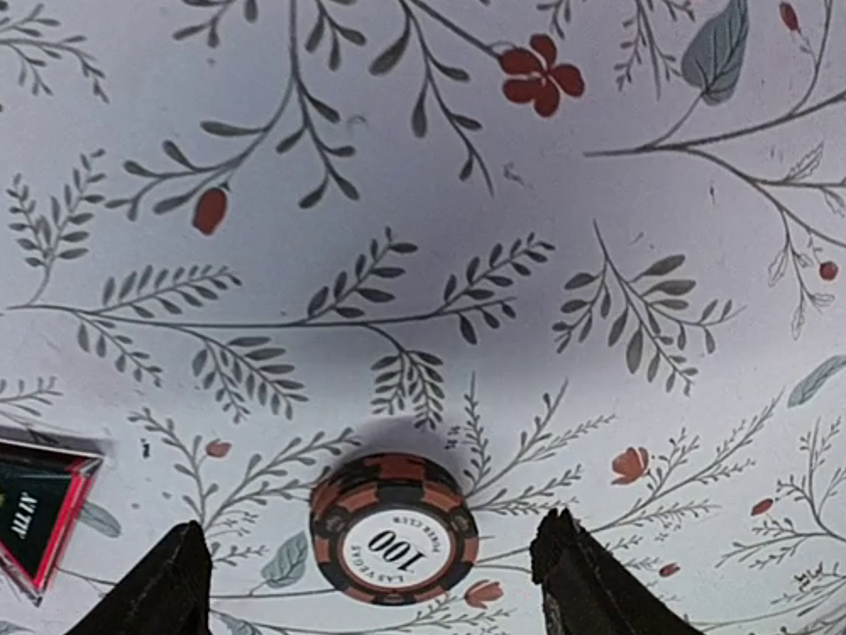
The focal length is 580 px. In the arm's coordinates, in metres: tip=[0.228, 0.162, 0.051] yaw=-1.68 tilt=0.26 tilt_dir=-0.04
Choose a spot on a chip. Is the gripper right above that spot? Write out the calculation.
Chip: at (393, 534)
Where the gripper would land: (373, 451)
Offset right in the image: about 0.005 m
Offset up in the image: about -0.018 m
Image right, in the arm's axes = (cos(yaw), sin(yaw)) = (cos(-1.68), sin(-1.68)) = (-0.109, -0.994)
Image up, in the arm's axes = (-sin(yaw), cos(yaw)) = (0.994, -0.109)
Move = offset right * image right + offset up * image up = 0.005 * (-0.109, -0.994) + (-0.018) * (0.994, -0.109) = (-0.018, -0.003) m
New position = tip + move = (0.228, 0.162) + (-0.018, -0.003) = (0.210, 0.159) m
Distance to move = sqrt((-0.018)^2 + (-0.003)^2) = 0.018 m
Lined up (within 0.02 m)? 0.018 < 0.02, so yes
